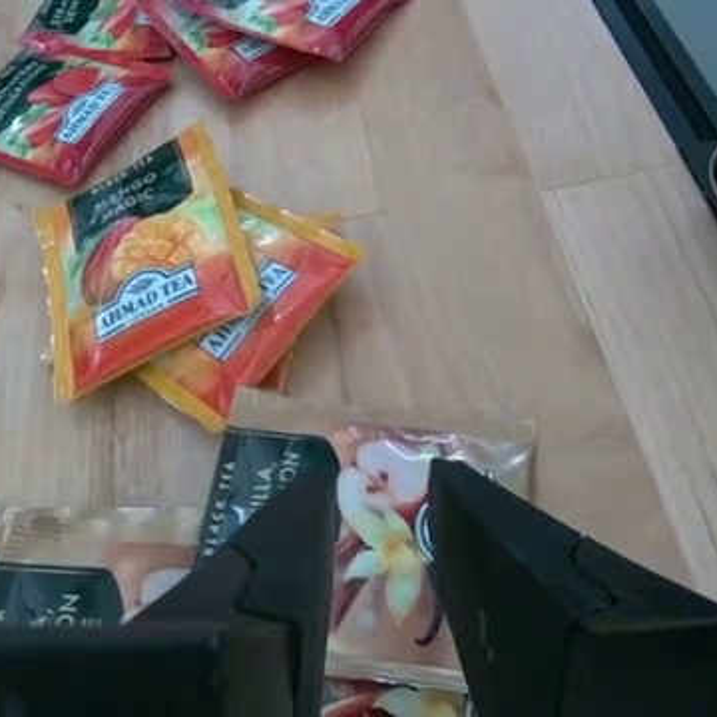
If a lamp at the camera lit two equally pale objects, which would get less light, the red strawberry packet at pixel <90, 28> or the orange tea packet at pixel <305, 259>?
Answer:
the red strawberry packet
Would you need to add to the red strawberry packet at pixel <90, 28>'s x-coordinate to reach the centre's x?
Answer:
yes
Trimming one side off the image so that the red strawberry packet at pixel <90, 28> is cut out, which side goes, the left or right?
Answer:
left
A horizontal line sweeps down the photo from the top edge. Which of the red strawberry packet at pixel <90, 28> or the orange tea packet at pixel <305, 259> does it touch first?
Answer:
the red strawberry packet
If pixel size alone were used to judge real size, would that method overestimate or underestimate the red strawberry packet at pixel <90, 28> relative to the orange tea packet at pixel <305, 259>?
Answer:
underestimate
